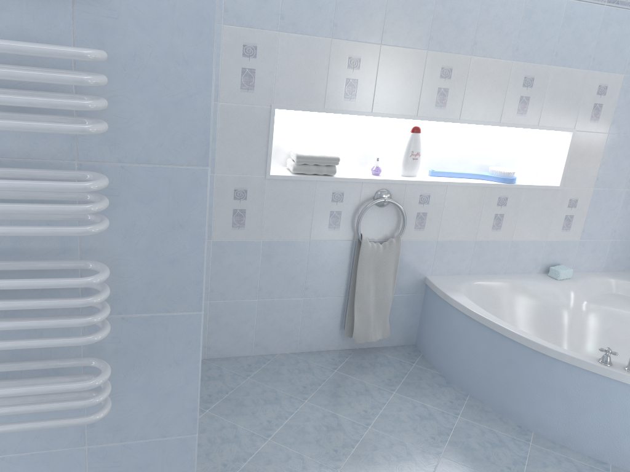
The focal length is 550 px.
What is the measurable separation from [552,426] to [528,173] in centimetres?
154

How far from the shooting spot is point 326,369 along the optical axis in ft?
9.60

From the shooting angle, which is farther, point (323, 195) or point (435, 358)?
point (435, 358)

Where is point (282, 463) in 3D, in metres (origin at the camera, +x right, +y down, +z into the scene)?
(-0.13, 0.92, 2.21)

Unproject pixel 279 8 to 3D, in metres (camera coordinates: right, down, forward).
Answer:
(-0.16, -1.02, 2.43)

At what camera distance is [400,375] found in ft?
9.64

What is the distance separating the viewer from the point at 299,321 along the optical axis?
299 cm

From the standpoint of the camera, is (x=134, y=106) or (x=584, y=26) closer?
(x=134, y=106)

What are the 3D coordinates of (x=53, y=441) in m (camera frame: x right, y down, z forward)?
(-0.59, 0.46, 1.23)

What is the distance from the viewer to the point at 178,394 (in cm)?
128

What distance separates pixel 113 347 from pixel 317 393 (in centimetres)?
166

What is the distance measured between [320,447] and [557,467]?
103 cm

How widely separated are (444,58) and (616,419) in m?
1.85

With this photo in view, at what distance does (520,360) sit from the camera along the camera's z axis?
258 centimetres

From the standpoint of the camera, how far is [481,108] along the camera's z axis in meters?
2.90

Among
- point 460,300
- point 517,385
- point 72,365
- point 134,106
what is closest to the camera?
point 134,106

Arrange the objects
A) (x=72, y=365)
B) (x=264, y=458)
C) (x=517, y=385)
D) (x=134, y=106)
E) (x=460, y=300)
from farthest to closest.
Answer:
(x=460, y=300)
(x=517, y=385)
(x=264, y=458)
(x=72, y=365)
(x=134, y=106)

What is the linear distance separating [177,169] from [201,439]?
5.11ft

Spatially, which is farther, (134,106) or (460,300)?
(460,300)

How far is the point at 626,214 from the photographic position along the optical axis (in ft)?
11.3

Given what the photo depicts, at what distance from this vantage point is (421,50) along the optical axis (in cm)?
269

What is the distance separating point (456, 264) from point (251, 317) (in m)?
1.23

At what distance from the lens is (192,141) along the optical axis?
1102 mm
